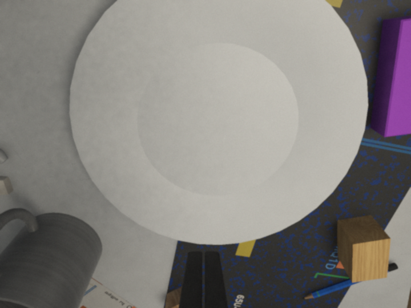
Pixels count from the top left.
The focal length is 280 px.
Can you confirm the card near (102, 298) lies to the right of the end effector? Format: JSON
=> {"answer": false}
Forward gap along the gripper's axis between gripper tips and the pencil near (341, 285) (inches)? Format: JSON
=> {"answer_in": 5.7}
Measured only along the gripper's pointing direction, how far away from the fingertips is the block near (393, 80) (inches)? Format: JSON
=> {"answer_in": 5.1}
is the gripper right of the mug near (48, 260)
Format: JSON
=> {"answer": true}
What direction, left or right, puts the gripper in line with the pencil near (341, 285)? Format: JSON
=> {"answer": "right"}
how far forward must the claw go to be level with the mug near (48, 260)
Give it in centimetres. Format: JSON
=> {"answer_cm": 9.2}
